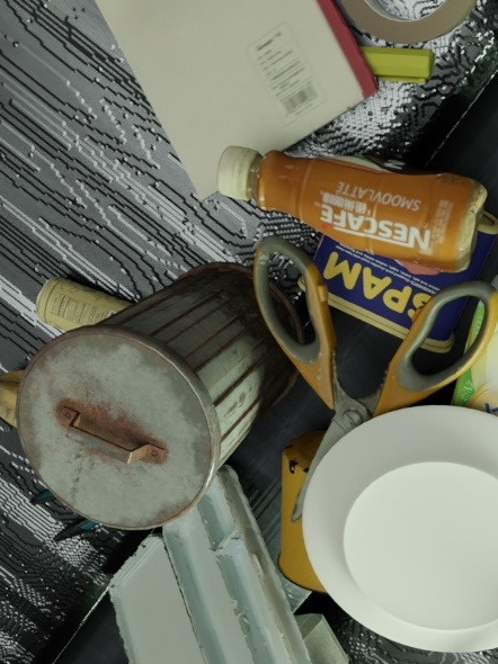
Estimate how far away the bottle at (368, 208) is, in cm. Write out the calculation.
Edge pixels: (218, 167), (476, 228)
Actual size ≈ 16.6 cm
Apparent size = √((476 - 218)² + (228 - 167)²) = 265 px
Focal length ≈ 1030 px
Depth = focal length × actual size / apparent size = 1030 × 16.6 / 265 = 64.5 cm
